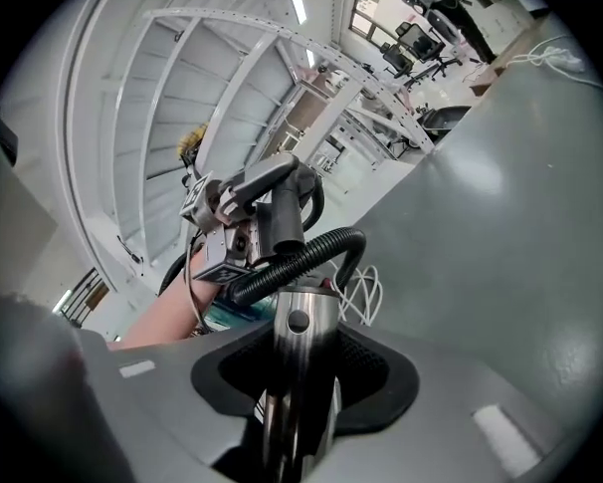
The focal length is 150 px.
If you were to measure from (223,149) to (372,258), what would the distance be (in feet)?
2.799

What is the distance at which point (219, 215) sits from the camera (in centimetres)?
17.2

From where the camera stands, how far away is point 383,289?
1.032 feet

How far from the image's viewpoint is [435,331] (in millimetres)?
169

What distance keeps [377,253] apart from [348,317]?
0.632 ft

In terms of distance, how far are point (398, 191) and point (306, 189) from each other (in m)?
0.445

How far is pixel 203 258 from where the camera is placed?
168 millimetres

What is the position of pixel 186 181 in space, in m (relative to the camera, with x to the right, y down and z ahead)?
(-0.558, -0.291, 0.609)

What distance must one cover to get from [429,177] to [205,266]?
1.897 ft

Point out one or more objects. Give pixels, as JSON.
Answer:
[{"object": "tube", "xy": [292, 336]}]

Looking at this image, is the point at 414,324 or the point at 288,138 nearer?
the point at 414,324

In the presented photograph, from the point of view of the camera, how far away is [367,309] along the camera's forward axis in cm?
30.9

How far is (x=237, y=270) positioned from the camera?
175 millimetres

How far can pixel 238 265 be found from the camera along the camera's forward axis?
0.173 metres

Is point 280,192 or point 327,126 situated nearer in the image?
point 280,192

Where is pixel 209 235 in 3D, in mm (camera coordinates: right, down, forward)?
(-114, -8, 172)

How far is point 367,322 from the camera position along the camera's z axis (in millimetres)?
288

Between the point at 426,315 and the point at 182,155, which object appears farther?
the point at 182,155
